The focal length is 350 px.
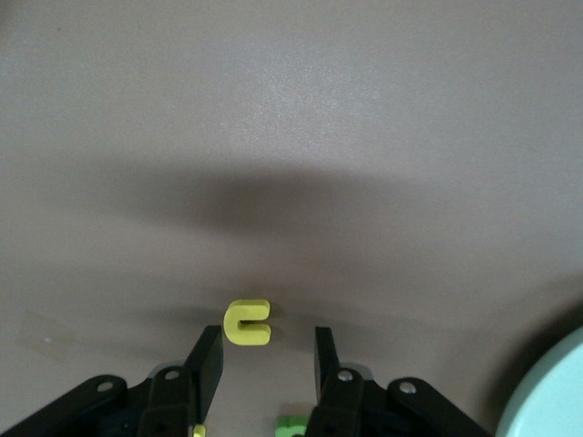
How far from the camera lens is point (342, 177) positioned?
179 mm

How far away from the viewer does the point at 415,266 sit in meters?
0.187

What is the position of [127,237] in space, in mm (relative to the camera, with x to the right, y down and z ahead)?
(-87, 9, 185)

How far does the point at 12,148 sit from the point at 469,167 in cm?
23.2

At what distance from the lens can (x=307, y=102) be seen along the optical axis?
172 mm

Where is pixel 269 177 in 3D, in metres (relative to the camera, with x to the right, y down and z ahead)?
(-0.012, -0.022, 0.179)

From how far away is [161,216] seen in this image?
0.183 m

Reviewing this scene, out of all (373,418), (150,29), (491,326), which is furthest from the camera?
(491,326)

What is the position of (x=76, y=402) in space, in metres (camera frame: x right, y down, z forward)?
(-0.062, 0.052, 0.099)

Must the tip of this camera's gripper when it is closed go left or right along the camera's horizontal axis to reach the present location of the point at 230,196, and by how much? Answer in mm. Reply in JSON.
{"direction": "left", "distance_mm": 21}

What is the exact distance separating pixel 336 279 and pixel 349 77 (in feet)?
0.335

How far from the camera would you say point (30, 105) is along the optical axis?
173 mm

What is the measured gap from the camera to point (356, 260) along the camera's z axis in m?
0.187

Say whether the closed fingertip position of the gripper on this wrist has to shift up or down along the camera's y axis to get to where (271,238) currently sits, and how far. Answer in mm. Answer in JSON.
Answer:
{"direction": "up", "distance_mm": 50}

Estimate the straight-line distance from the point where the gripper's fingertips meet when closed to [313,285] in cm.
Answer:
4.2

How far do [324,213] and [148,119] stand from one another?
10.0cm

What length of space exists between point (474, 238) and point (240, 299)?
12.8 centimetres

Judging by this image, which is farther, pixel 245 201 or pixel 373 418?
pixel 245 201

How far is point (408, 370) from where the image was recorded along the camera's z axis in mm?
198

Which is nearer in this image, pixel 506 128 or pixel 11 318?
pixel 506 128

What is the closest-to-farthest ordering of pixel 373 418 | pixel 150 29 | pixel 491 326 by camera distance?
pixel 373 418
pixel 150 29
pixel 491 326

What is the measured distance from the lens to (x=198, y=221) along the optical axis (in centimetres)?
18.3

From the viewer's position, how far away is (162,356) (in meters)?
0.198

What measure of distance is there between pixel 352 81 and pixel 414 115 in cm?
3.5

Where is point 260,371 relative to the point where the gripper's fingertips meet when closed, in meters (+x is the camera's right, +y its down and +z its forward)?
(-0.008, 0.027, 0.036)

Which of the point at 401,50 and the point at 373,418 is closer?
the point at 373,418

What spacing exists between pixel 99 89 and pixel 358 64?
4.99 inches
